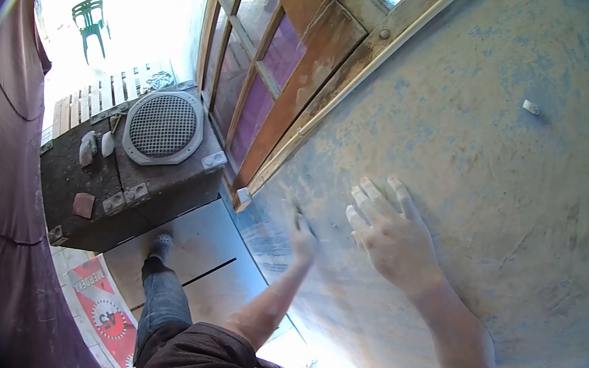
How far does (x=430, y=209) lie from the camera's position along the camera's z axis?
0.837ft

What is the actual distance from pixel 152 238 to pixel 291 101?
1.154 meters

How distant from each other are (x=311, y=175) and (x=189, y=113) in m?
0.610

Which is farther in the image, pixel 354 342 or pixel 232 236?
pixel 232 236

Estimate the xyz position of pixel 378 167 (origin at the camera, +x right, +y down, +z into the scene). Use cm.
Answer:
(12.0, -2.4, 31.1)

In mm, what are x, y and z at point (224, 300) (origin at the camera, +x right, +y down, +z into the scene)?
(-396, 639, 1095)

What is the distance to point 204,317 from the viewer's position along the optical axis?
968mm

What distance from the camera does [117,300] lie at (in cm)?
87.4

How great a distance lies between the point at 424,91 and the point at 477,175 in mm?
110

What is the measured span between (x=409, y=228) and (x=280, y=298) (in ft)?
1.003

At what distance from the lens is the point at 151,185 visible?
0.688m

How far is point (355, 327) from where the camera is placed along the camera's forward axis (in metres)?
0.566

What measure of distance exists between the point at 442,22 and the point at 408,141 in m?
0.153

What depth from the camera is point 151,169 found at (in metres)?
0.697

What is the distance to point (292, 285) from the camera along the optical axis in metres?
0.461

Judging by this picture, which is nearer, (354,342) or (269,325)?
(269,325)

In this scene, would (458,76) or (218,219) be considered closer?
(458,76)

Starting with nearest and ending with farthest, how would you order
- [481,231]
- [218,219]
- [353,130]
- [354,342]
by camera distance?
[481,231] → [353,130] → [354,342] → [218,219]

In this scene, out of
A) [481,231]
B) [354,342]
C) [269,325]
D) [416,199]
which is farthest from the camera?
[354,342]

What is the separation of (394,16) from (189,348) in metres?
0.445

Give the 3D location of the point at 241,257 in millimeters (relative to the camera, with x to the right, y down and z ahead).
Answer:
(-311, 425, 1261)

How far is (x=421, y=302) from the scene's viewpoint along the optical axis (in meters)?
0.228

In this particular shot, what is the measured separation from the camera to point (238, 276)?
3.950ft
